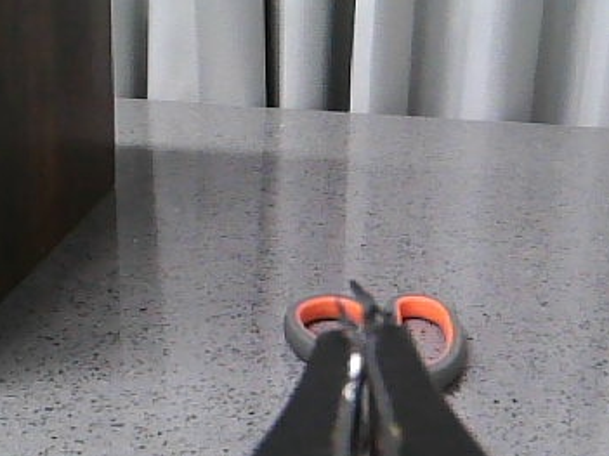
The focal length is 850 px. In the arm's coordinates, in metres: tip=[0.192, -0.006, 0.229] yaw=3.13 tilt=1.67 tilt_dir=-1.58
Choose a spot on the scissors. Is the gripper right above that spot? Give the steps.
Scissors: at (377, 335)
Spot straight below the gripper: below the image
Gap right in the image: about 0.001 m
Gap up in the image: about -0.003 m
Image right, in the arm's axes = (cos(yaw), sin(yaw)) = (cos(3.13), sin(3.13)) = (-1.000, 0.012)
Image up, in the arm's axes = (-sin(yaw), cos(yaw)) = (-0.012, -1.000)
Move = gap right * image right + gap up * image up = 0.001 * (-1.000, 0.012) + (-0.003) * (-0.012, -1.000) = (-0.001, 0.003) m
New position = tip + move = (0.192, -0.006) + (-0.001, 0.003) = (0.191, -0.003) m
Distance to move = sqrt((-0.001)^2 + 0.003^2) = 0.003 m
Lined up (within 0.02 m)? 0.003 < 0.02, so yes
